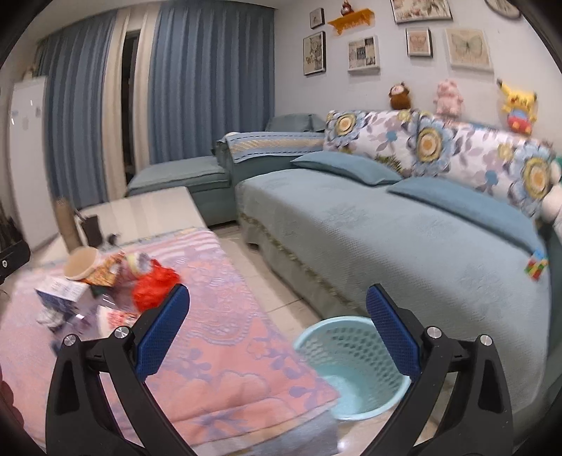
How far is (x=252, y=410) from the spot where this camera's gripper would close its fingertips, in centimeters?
18.0

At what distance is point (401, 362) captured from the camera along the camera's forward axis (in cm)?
6.6

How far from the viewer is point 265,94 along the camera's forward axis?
2269mm

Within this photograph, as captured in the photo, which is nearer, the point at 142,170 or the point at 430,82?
the point at 430,82

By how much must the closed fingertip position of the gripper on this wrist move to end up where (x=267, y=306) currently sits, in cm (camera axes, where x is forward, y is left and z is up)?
(73.9, 5.7, -29.5)

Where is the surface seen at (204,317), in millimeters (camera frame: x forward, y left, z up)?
(312, 121, -145)

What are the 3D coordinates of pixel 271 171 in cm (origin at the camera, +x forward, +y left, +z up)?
(128.8, 5.6, 34.4)

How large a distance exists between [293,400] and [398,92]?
148.6 centimetres

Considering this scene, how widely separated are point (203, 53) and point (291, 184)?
2094mm

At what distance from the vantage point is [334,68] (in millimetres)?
1443

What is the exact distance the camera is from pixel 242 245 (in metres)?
1.33

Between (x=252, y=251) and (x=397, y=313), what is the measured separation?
1199mm

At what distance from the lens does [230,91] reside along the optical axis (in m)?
2.06

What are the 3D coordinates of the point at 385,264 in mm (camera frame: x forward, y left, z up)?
(464, -247, -87)

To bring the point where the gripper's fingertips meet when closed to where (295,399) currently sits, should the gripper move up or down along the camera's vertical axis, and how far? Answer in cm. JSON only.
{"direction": "down", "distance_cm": 16.3}

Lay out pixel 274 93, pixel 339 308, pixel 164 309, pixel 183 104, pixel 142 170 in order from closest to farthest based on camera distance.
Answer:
pixel 164 309
pixel 339 308
pixel 142 170
pixel 183 104
pixel 274 93

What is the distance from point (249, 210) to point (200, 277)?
2.568 ft

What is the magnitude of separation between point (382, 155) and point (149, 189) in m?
1.35

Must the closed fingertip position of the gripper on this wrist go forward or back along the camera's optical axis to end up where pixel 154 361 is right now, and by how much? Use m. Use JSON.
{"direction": "back", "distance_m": 0.066}

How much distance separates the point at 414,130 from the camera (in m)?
0.85

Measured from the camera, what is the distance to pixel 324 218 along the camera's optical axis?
2.157 feet

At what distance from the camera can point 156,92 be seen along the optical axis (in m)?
1.68

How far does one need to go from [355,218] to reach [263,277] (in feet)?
1.92

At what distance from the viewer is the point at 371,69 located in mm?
1157

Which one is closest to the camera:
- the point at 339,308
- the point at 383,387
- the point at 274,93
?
the point at 383,387

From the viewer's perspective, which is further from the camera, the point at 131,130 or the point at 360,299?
the point at 131,130

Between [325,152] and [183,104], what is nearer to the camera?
[325,152]
